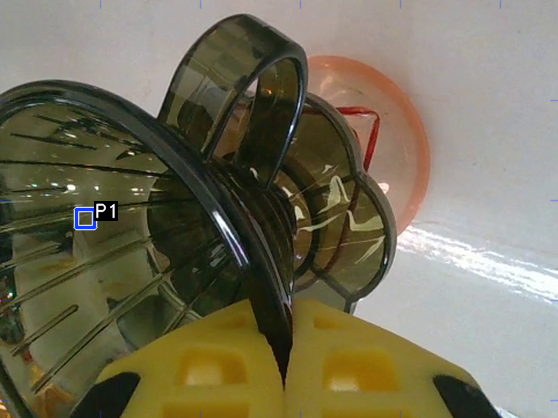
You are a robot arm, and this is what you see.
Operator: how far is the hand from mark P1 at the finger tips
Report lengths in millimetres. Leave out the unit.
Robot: 74
